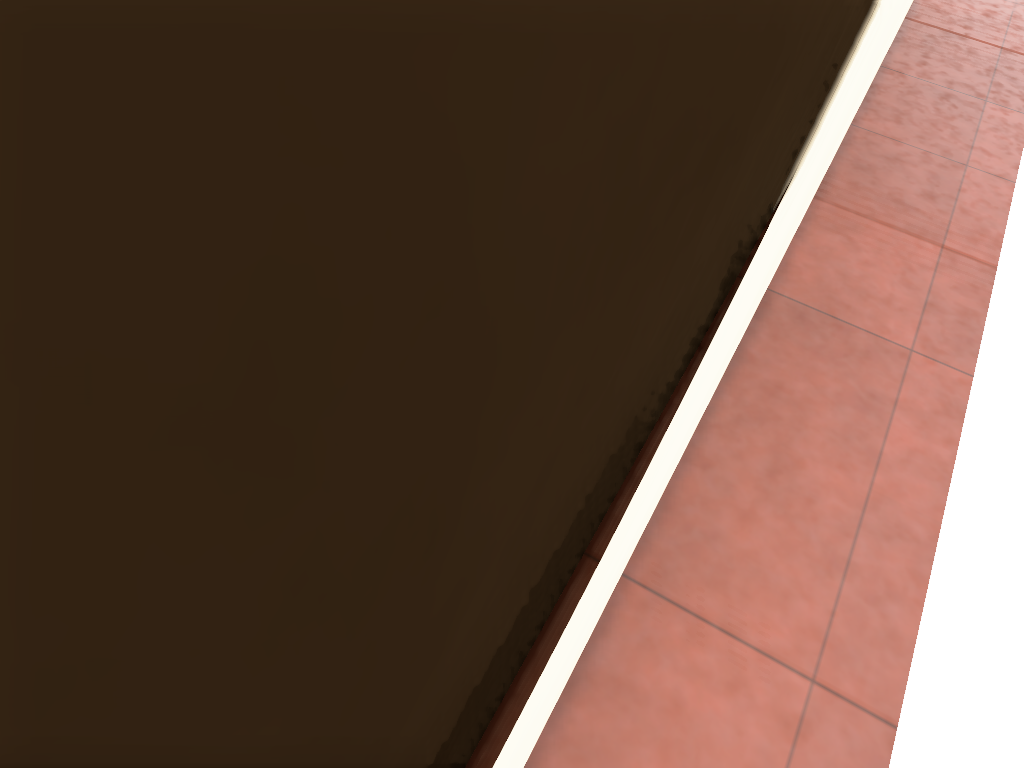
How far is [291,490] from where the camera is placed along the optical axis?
180 mm

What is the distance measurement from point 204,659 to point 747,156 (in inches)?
29.40

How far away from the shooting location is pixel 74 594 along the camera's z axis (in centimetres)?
12.5

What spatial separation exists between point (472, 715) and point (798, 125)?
112.3 cm

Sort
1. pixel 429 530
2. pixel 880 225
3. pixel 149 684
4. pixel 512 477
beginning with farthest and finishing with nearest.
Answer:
pixel 880 225 → pixel 512 477 → pixel 429 530 → pixel 149 684

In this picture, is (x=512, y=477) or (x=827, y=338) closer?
(x=512, y=477)

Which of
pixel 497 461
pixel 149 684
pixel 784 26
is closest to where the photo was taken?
pixel 149 684

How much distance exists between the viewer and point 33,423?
0.101 m

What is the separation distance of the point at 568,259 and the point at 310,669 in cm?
19.2

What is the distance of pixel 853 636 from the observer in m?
1.311

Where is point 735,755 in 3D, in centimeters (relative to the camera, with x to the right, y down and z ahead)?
(36.6, 60.9, 117.5)

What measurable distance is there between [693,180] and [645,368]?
0.332 metres

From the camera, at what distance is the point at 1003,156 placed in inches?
90.38

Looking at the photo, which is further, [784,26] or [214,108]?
[784,26]

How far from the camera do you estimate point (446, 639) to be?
47.0cm

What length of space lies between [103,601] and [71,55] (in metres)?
0.096

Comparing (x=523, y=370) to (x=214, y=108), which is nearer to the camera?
(x=214, y=108)

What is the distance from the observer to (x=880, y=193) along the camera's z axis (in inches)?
83.76

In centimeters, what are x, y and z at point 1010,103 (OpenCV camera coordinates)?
(173.6, -97.7, 249.8)

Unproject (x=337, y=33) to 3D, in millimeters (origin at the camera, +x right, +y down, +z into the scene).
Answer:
(-29, -59, 120)

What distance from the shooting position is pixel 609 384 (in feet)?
2.016

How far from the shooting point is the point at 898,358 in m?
1.734

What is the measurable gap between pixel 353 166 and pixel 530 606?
81.6 centimetres
